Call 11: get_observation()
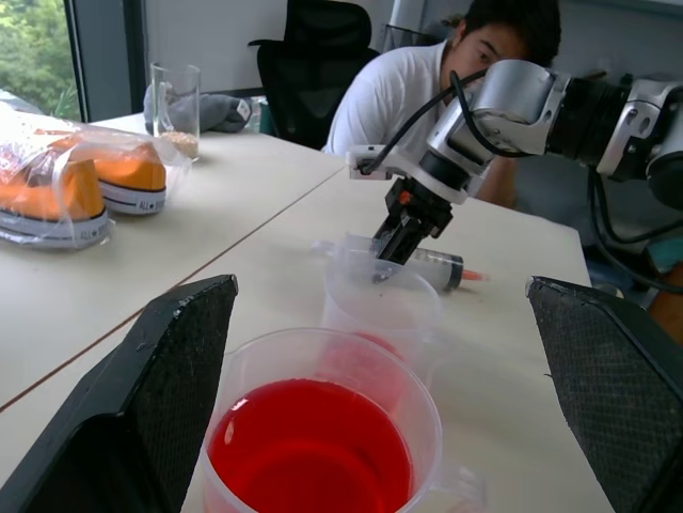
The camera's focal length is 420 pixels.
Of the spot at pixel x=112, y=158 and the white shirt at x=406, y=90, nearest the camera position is the spot at pixel x=112, y=158.
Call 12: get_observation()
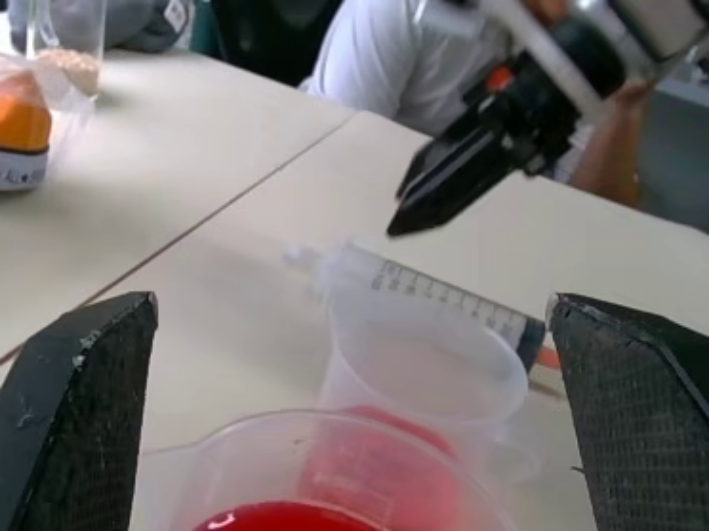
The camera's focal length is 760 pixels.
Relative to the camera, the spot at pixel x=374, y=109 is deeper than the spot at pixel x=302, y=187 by 41.1 cm.
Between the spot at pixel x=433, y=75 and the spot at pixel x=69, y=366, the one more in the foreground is the spot at pixel x=69, y=366.
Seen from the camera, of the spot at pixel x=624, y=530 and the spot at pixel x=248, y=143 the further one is the spot at pixel x=248, y=143.
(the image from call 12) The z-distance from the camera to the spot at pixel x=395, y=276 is 45.5 cm.
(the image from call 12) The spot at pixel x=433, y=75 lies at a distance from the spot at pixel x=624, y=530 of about 95.2 cm.
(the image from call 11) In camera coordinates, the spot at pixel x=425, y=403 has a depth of 18.1 cm.
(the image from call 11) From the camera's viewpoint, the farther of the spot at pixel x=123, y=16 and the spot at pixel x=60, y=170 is the spot at pixel x=123, y=16.
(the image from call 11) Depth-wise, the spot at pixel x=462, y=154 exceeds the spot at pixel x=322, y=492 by 14.6 cm.
